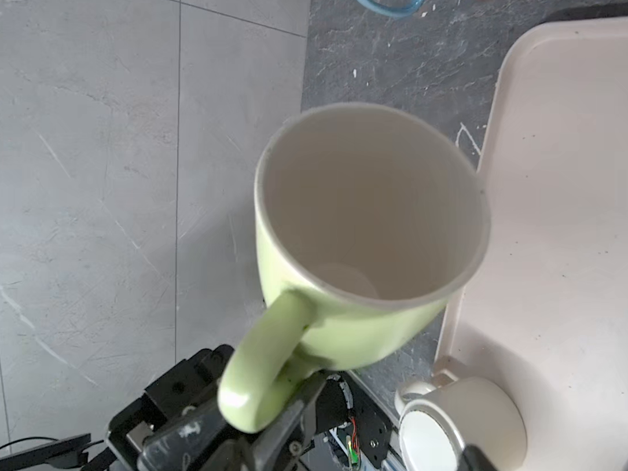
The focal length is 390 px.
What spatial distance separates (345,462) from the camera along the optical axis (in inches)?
22.28

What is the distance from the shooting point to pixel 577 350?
284 millimetres

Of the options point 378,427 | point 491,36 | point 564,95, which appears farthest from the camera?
point 378,427

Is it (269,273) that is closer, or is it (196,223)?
(269,273)

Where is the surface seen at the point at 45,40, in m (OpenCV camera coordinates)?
(-0.351, -0.241, 0.553)

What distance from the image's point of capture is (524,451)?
0.323 metres

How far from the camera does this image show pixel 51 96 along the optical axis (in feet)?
1.880

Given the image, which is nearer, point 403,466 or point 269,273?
point 269,273

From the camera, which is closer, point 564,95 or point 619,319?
point 619,319

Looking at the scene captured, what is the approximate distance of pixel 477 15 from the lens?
0.354 meters

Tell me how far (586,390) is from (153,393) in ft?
0.990

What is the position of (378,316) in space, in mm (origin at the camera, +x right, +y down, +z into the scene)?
(19, 22, 111)

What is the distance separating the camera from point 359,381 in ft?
1.786

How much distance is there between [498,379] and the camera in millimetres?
346

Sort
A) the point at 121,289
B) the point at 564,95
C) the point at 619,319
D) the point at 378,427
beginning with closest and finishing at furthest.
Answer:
the point at 619,319
the point at 564,95
the point at 378,427
the point at 121,289

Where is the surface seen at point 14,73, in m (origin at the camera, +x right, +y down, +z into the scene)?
(-0.386, -0.198, 0.549)

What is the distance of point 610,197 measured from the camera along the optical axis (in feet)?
0.854

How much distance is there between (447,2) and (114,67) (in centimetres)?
47.1

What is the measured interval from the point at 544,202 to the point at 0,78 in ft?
2.156

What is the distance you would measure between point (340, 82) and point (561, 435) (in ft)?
1.531

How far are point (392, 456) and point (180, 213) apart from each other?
492 millimetres

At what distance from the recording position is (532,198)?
31.0cm

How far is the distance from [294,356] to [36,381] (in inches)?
27.43
